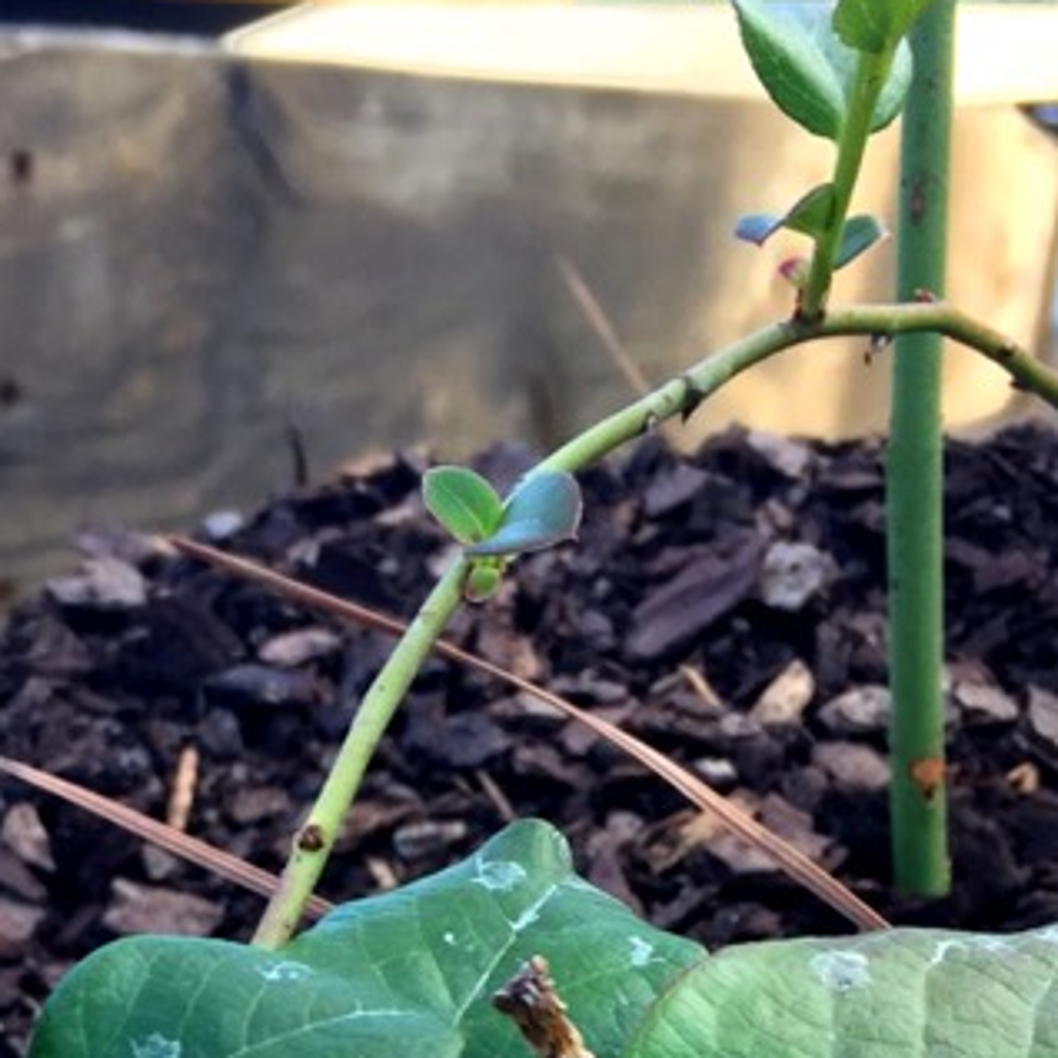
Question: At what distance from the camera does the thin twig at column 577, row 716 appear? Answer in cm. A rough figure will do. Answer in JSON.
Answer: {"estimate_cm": 29}

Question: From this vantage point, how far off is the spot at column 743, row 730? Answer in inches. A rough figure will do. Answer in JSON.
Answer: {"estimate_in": 13}

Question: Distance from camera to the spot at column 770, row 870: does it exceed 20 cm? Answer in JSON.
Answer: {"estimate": true}

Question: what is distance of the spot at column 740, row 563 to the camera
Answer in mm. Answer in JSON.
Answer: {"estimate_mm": 346}

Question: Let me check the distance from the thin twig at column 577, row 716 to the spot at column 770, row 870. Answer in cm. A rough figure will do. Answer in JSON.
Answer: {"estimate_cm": 2}

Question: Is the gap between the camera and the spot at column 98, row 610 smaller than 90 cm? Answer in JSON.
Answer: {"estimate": true}

